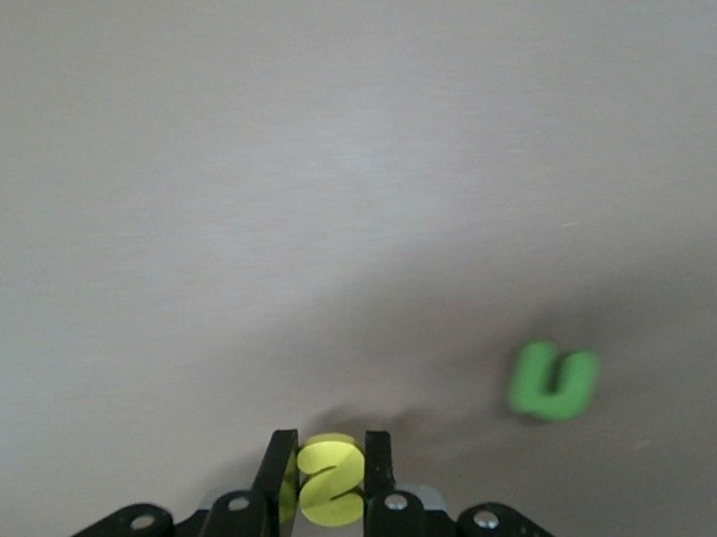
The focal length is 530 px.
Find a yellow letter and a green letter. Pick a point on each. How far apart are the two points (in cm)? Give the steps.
Yellow letter: pixel (329, 481), depth ~ 14.3 cm
Green letter: pixel (554, 406), depth ~ 17.3 cm
Gap in the image plane ~ 7.3 cm
Depth gap = 17.3 - 14.3 = 3.0 cm
Straight-line distance = sqrt(gap in the image plane**2 + depth gap**2) = sqrt(7.3**2 + 3.0**2) = 7.9 cm
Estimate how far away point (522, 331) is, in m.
0.180
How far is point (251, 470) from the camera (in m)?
0.189
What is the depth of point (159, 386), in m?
0.192
